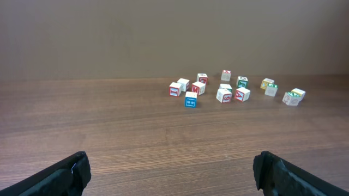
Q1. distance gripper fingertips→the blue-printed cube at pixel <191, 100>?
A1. 0.371 meters.

